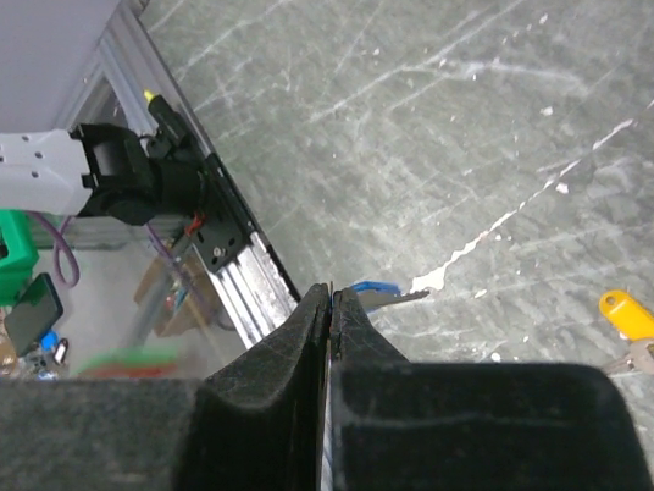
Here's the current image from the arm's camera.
camera range to the yellow tag	0.333m.
required jaw opening for the yellow tag	0.022m.
